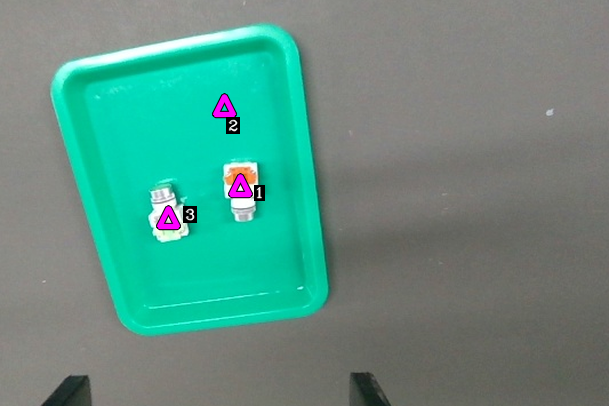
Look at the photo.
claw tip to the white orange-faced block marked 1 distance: 34.4 cm
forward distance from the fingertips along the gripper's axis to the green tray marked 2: 34.1 cm
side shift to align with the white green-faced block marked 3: left 8.3 cm
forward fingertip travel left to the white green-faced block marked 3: 34.7 cm
